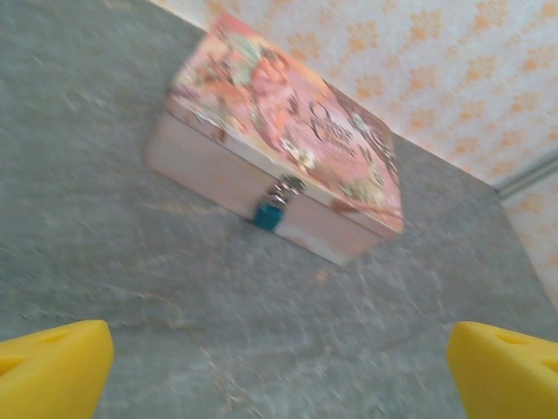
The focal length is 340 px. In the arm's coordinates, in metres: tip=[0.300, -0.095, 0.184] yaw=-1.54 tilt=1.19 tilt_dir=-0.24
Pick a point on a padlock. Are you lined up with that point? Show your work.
Padlock: pixel (271, 214)
Spot straight below the gripper: (125, 412)
Gap right in the picture ≈ 0.079 m
Gap up in the picture ≈ 0.159 m
Picture right, in the arm's axes = (cos(yaw), sin(yaw)) = (cos(-1.54), sin(-1.54)) = (0.031, -1.000)
Picture up, in the arm's axes = (-sin(yaw), cos(yaw)) = (1.000, 0.031)
Move = gap right * picture right + gap up * picture up = 0.079 * (0.031, -1.000) + 0.159 * (1.000, 0.031) = (0.161, -0.074) m
Target = tip + move = (0.300, -0.095) + (0.161, -0.074) = (0.461, -0.169) m
Length of the move = sqrt(0.161^2 + (-0.074)^2) = 0.177 m
Lined up (within 0.02 m)? 0.177 >= 0.02, so no
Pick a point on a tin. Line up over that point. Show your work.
Tin: pixel (288, 113)
Spot straight below the gripper: (125, 412)
Gap right in the picture ≈ 0.068 m
Gap up in the picture ≈ 0.244 m
Picture right, in the arm's axes = (cos(yaw), sin(yaw)) = (cos(-1.54), sin(-1.54)) = (0.031, -1.000)
Picture up, in the arm's axes = (-sin(yaw), cos(yaw)) = (1.000, 0.031)
Move = gap right * picture right + gap up * picture up = 0.068 * (0.031, -1.000) + 0.244 * (1.000, 0.031) = (0.246, -0.060) m
Target = tip + move = (0.300, -0.095) + (0.246, -0.060) = (0.546, -0.155) m
Length of the move = sqrt(0.246^2 + (-0.060)^2) = 0.253 m
Lined up before moving (within 0.02 m)? 0.253 >= 0.02, so no
